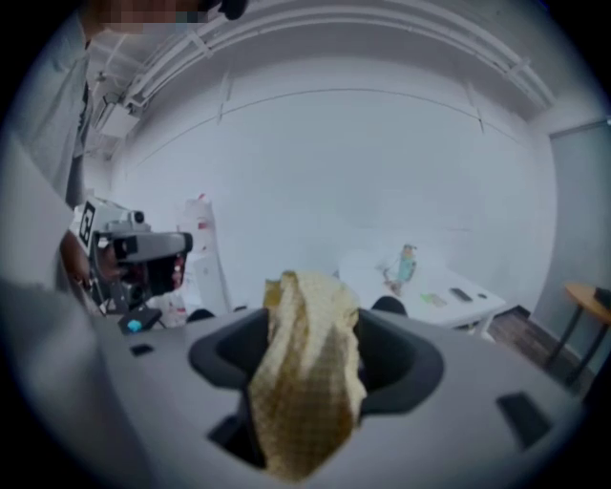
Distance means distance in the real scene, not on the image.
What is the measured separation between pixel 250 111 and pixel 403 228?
160.4 centimetres

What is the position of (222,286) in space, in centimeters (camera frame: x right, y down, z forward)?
(-85.3, 44.9, 127.1)

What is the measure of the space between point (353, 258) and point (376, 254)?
0.173 metres

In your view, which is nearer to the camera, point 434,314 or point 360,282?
point 434,314

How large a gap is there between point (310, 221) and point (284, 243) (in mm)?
271

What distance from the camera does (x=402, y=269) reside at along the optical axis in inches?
31.82

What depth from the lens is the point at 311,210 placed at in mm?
1032

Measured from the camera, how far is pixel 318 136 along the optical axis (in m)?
0.928

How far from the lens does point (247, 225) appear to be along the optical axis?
1.138 m

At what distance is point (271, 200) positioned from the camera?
1069mm

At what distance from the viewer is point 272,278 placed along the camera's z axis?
1.176 m

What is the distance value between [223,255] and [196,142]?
1233 mm

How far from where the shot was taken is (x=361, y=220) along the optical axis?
0.984 m

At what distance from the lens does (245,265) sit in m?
1.202

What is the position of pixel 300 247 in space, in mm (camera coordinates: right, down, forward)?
(-66, 53, 1093)

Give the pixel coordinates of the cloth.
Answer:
(306, 419)

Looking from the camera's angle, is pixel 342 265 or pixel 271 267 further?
pixel 271 267

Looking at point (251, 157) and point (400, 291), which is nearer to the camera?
point (400, 291)
